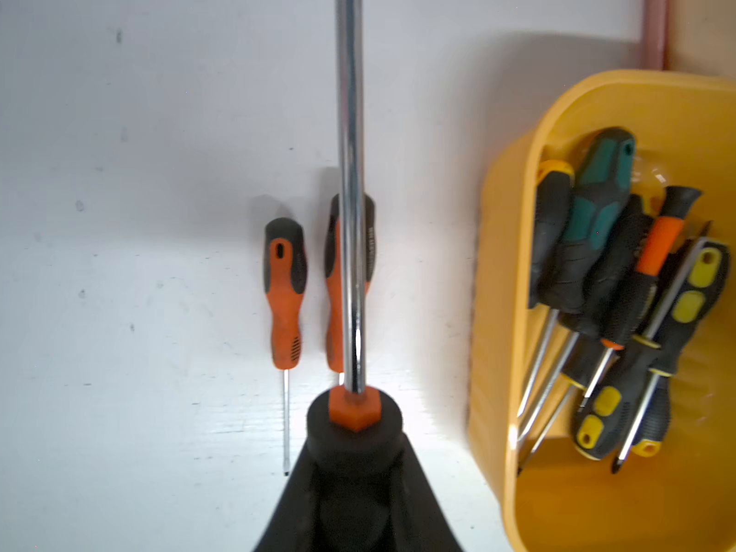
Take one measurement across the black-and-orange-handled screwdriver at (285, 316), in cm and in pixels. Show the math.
Real span ~ 15.7 cm
Opposite edges: (285, 217), (285, 474)
Apparent span = 474 - 217 = 257 px
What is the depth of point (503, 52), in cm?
19.9
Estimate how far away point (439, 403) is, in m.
0.213
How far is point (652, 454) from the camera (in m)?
0.213
